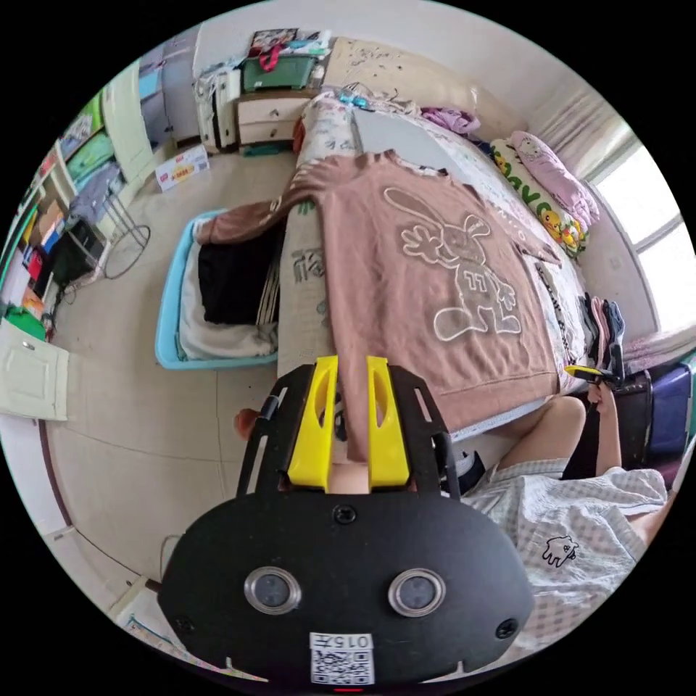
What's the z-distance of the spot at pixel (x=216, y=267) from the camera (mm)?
It's about 430 millimetres away.
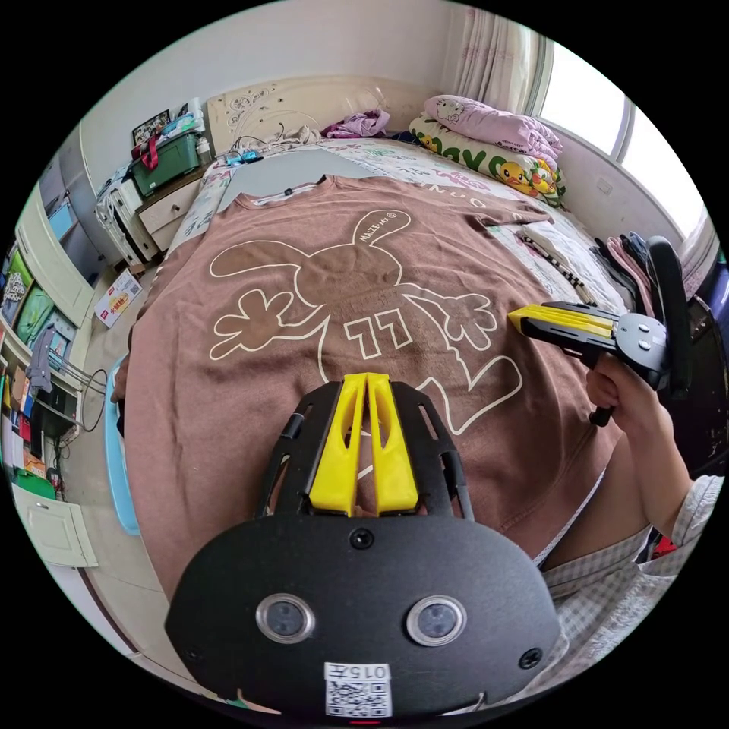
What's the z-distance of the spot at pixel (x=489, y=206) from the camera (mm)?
It's about 373 millimetres away.
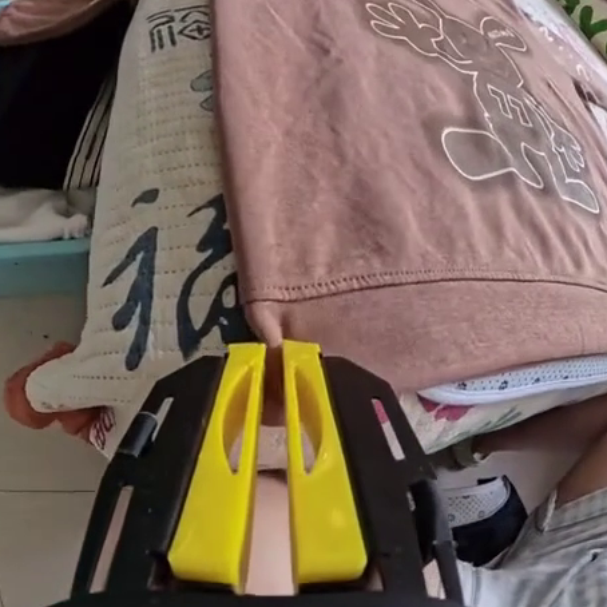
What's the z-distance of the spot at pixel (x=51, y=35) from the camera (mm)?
It's about 354 millimetres away.
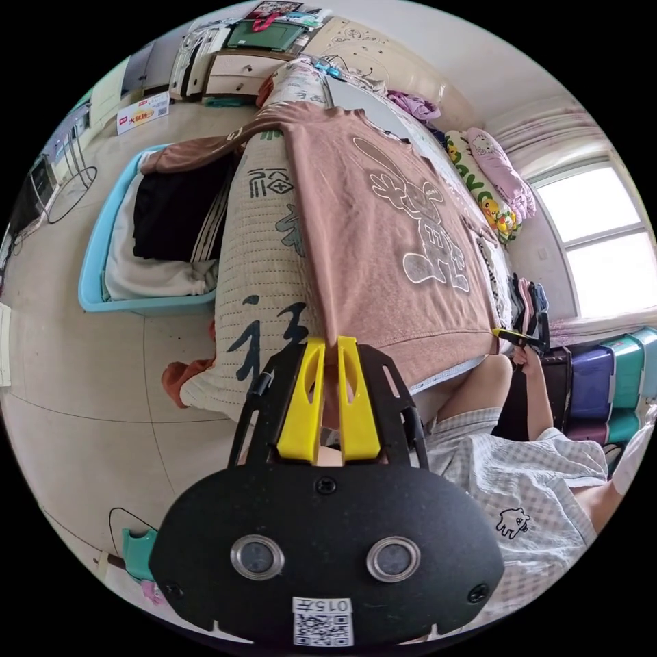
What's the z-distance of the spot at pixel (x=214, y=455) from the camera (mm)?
It's about 459 millimetres away.
